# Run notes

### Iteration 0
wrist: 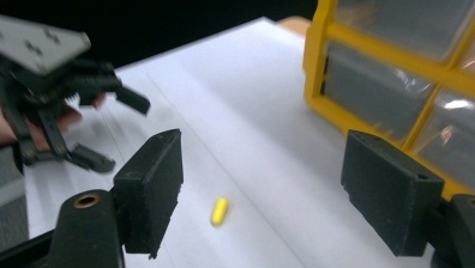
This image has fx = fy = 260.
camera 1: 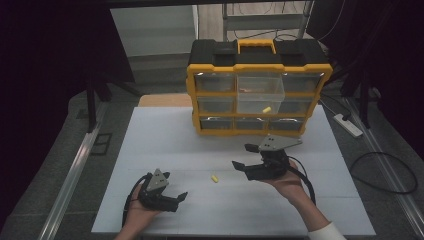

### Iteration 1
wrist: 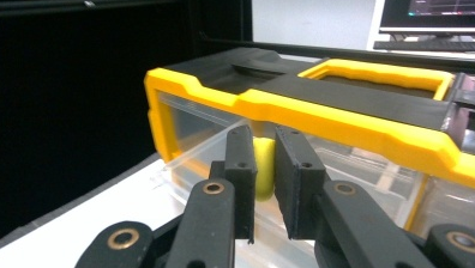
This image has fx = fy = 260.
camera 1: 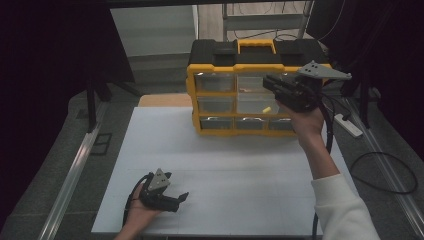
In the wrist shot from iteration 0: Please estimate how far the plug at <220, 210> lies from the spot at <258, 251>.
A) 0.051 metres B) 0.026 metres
A

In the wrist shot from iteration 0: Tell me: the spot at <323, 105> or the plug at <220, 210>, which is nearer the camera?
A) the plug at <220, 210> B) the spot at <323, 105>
A

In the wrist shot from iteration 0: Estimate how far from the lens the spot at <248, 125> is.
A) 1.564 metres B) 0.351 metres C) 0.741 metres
B

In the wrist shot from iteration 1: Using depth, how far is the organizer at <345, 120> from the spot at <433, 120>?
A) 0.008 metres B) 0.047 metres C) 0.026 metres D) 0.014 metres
B

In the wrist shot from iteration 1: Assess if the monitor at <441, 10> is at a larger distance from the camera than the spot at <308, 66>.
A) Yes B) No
A

